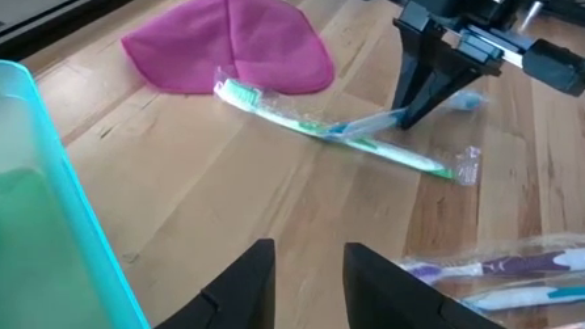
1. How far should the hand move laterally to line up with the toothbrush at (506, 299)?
Best guess: 12.3cm to the right.
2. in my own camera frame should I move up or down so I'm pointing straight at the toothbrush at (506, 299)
Down, toward the toothbrush at (506, 299).
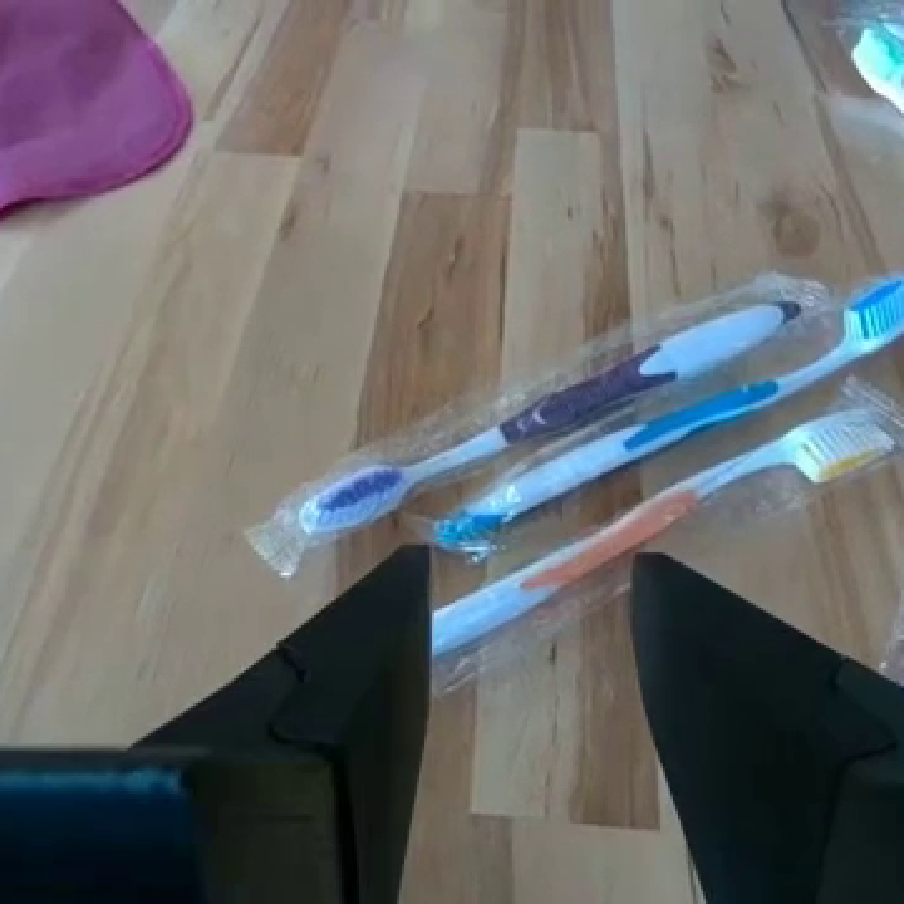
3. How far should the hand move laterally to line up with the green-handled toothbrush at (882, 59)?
Best guess: 18.5cm to the right.
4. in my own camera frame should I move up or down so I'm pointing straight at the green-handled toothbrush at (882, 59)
Up, toward the green-handled toothbrush at (882, 59).
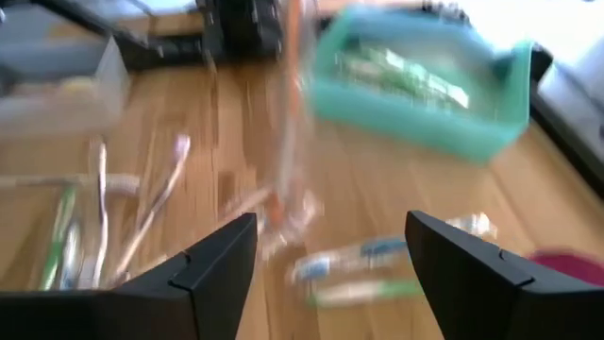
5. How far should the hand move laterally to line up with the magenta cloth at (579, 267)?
Best guess: 23.3cm to the right.
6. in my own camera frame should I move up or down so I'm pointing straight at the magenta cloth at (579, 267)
Down, toward the magenta cloth at (579, 267).
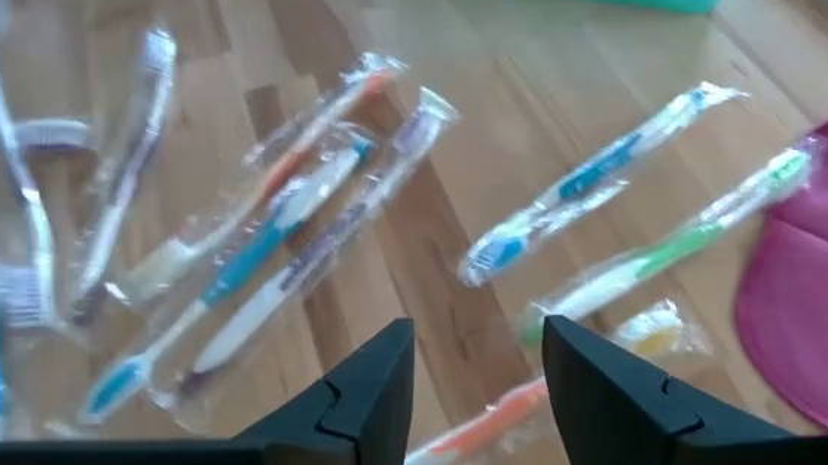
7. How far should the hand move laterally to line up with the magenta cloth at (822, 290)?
Best guess: 17.5cm to the right.
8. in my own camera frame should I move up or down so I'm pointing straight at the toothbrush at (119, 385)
Down, toward the toothbrush at (119, 385).
